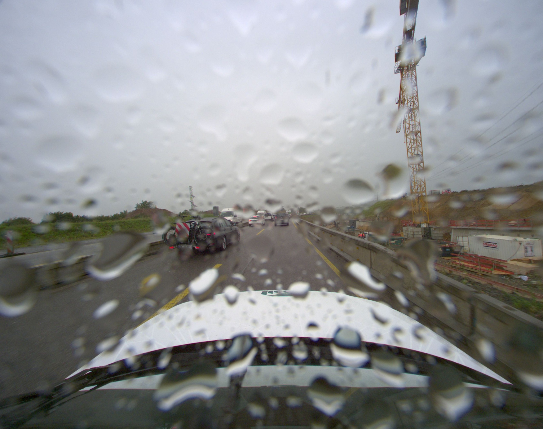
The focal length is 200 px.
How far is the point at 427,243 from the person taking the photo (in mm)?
30594

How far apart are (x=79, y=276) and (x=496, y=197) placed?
90562mm

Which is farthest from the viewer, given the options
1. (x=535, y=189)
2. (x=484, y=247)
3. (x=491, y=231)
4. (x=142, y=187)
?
(x=535, y=189)

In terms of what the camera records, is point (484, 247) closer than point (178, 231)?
No

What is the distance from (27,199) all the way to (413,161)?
44.4m

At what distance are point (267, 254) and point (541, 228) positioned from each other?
3899cm

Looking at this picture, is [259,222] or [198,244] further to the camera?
[259,222]

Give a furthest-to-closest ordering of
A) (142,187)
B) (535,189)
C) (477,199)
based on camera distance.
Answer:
(477,199), (535,189), (142,187)

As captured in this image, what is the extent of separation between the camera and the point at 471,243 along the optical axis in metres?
28.0

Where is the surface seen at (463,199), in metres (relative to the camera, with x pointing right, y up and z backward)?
(66.33, 4.96, -71.78)

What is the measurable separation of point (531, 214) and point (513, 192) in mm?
37196

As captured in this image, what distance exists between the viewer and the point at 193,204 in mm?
7003

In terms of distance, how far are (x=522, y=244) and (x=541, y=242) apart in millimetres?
8599

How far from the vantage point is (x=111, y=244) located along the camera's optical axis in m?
6.04

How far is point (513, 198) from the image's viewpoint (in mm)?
54779

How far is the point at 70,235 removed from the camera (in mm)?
19850

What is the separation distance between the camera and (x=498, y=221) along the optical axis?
35163 mm

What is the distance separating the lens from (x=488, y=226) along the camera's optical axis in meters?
33.3

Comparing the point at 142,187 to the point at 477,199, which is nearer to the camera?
the point at 142,187

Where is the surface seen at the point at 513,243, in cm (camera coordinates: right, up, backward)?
(2648, -331, -2262)

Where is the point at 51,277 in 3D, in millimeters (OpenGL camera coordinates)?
(-5209, -1479, -4732)

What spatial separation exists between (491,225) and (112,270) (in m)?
47.9

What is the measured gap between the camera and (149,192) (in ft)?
21.2
